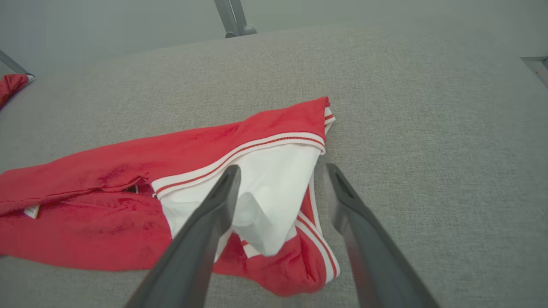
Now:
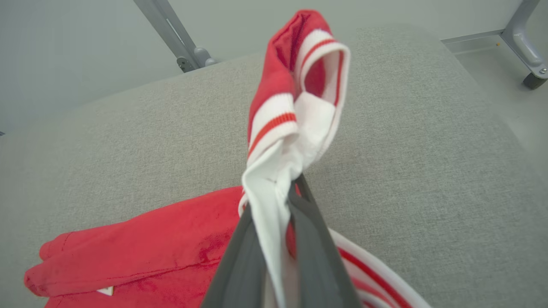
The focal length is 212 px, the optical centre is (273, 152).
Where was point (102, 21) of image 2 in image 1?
out of view
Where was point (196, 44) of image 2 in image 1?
[247, 22]
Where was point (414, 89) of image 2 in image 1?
[484, 64]
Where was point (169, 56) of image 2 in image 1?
[219, 28]
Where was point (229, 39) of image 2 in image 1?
[280, 22]
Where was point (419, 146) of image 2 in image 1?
[493, 110]
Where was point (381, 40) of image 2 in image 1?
[449, 24]
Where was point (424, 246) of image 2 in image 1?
[501, 194]
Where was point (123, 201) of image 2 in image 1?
[182, 125]
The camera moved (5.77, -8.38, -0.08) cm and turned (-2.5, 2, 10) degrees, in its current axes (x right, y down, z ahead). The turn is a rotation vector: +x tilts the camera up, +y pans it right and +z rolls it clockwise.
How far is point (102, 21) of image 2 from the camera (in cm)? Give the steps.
In image 1: out of view, so can't triangulate
Estimated depth ~ 52.7 cm
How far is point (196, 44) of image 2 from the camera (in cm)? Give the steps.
In image 1: (247, 22)
Lens distortion: small
Corrected for the turn = (247, 22) rotated by (2.5, -2, -10) degrees = (215, 15)
Shift in y = 15 - 44 = -29 px
Pixels from centre = 15 - 152 = -137 px
Depth = (focal length * move down - pixels from centre * move ahead) / shift = (212 * (-8.38) - (-137) * (-0.08)) / (-29) = (-1776.56 - 10.96) / (-29) = -1787.52 / (-29) = 61.6 cm
